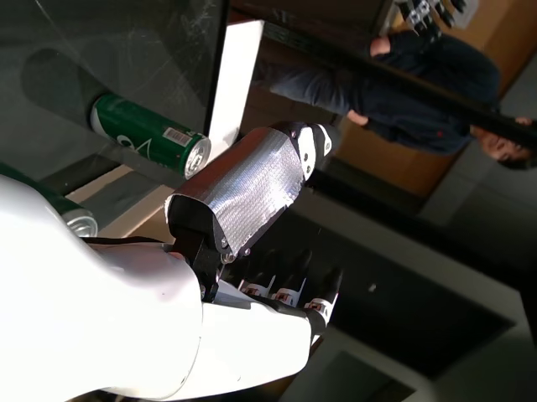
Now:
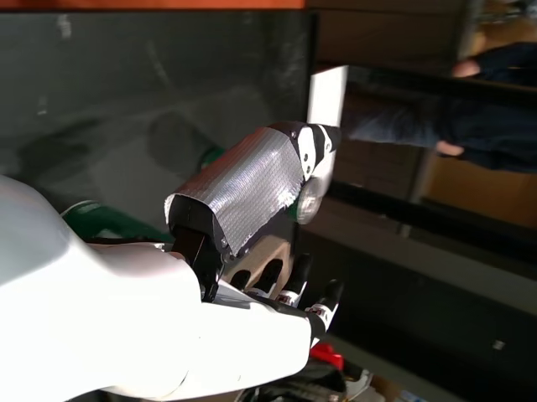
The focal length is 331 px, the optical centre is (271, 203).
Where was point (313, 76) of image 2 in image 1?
[227, 28]
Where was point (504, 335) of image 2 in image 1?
[375, 283]
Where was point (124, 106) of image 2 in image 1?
out of view
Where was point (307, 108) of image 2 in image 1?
[217, 61]
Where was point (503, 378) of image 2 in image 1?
[368, 315]
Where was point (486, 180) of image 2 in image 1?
[385, 151]
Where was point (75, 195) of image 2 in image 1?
out of view
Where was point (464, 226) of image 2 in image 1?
[347, 193]
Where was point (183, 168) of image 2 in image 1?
[67, 111]
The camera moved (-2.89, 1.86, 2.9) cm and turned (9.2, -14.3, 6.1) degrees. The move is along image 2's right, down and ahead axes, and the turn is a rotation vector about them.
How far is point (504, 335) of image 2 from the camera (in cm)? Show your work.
Same point in image 1: (375, 283)
Lens distortion: small
Corrected for the turn = (375, 283) rotated by (-9.2, 14.3, -6.1) degrees = (498, 338)
Disparity in x = 498 - 504 = -6 px, too small to triangulate
Estimated depth ≈ 203.8 cm
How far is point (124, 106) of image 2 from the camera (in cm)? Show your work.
Same point in image 1: out of view, so can't triangulate
Estimated depth ≈ 26.3 cm
